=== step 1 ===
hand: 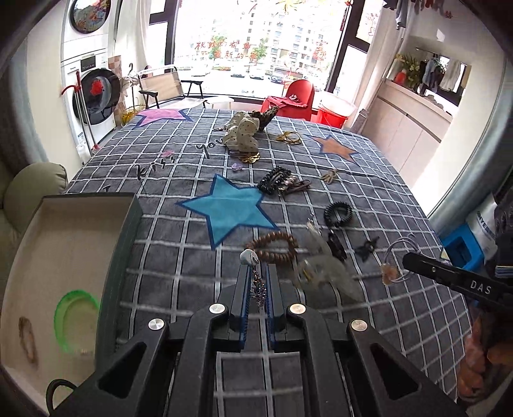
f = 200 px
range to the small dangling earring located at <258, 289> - 0.125m
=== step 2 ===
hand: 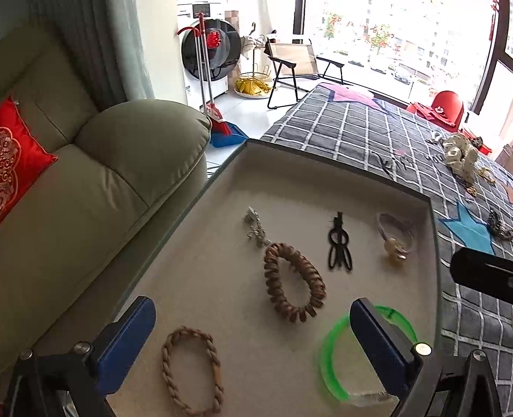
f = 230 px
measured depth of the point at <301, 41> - 1.466m
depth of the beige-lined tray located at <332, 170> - 0.228m
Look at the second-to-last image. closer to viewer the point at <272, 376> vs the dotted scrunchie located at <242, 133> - the point at <272, 376>
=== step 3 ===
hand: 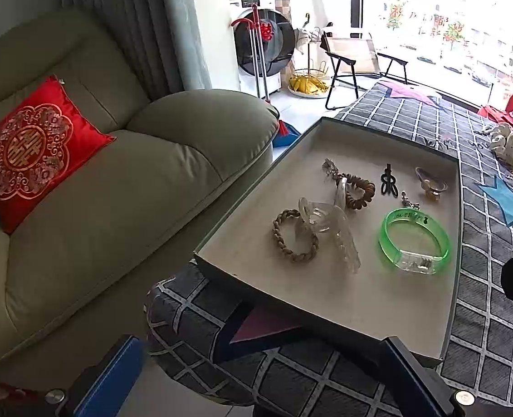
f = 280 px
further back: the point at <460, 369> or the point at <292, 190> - the point at <292, 190>
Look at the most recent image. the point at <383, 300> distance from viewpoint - 0.211m
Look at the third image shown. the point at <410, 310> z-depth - 0.200m
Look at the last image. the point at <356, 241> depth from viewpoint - 0.260m
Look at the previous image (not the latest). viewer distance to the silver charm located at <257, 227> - 0.203m
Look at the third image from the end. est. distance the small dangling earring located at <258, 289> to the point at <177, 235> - 0.139m
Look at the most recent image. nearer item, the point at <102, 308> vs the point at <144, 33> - the point at <102, 308>
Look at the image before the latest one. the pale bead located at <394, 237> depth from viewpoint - 0.198m
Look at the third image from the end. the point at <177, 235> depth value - 0.221m
